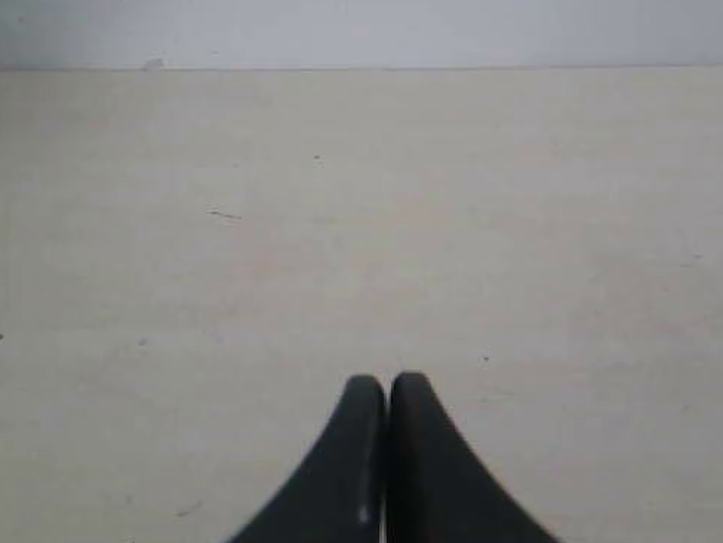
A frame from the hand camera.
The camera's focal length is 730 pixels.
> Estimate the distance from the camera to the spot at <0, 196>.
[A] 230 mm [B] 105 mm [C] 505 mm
C
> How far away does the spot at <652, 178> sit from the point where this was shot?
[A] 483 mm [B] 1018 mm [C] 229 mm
A
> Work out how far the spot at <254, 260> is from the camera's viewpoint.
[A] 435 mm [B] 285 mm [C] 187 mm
A
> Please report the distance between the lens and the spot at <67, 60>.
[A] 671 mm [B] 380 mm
A
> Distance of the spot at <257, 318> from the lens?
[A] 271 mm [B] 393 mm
B
